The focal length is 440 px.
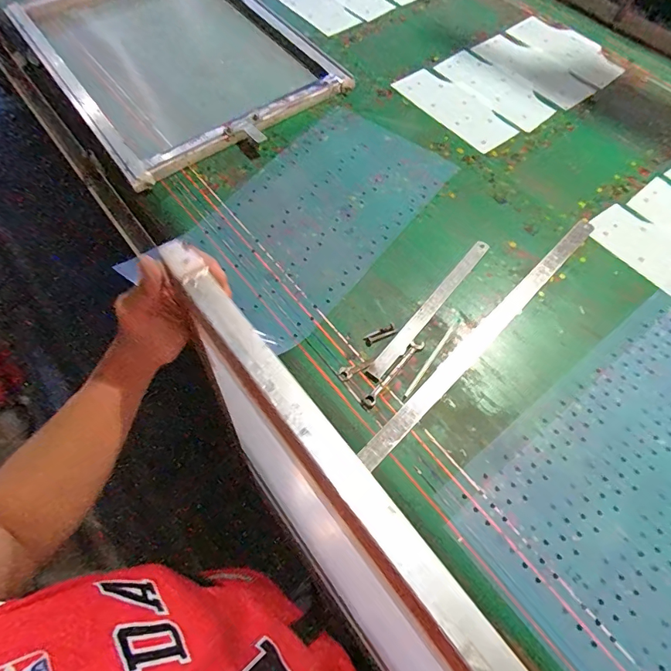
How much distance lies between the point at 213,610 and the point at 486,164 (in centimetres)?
86.9

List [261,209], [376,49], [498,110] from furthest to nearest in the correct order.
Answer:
[376,49] > [498,110] > [261,209]

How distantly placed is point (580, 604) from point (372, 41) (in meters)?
1.18

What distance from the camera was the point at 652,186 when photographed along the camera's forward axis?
0.85 metres

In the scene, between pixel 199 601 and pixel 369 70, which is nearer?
pixel 199 601

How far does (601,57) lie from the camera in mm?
1005

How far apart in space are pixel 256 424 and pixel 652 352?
2.048 ft

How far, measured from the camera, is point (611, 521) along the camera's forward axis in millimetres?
587

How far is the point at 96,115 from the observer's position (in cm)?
104.5

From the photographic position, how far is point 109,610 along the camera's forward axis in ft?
0.95

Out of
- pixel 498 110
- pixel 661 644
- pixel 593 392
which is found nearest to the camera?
pixel 661 644

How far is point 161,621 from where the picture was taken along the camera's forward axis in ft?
1.05

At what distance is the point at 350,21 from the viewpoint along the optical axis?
1.10 m

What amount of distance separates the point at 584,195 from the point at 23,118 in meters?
1.06

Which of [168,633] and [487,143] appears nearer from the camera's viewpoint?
[168,633]

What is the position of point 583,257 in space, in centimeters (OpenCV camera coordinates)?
(43.8, -13.9, 77.7)

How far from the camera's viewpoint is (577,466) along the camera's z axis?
0.62 metres

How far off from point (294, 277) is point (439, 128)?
18.41 inches

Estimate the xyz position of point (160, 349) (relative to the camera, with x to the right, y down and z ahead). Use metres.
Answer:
(-0.176, 0.014, 0.441)

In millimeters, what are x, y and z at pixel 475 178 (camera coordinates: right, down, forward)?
(275, -307, 862)

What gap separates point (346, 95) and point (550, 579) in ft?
3.15

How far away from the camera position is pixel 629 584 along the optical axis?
55.4cm
